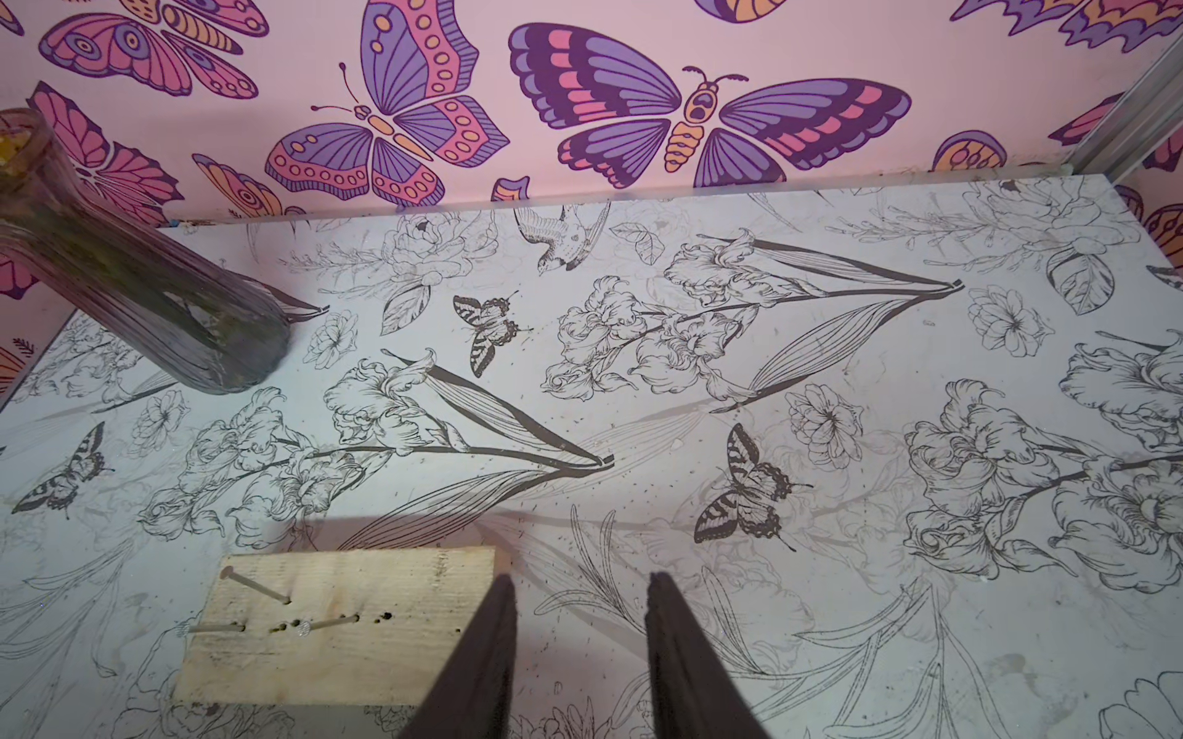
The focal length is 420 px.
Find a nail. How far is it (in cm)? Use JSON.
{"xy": [305, 627], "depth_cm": 26.6}
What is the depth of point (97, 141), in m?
0.490
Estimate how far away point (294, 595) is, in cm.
27.6
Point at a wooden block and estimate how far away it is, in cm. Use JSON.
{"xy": [376, 660], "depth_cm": 25.2}
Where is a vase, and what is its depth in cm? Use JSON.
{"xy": [203, 321], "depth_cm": 35.6}
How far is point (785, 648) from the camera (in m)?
0.261
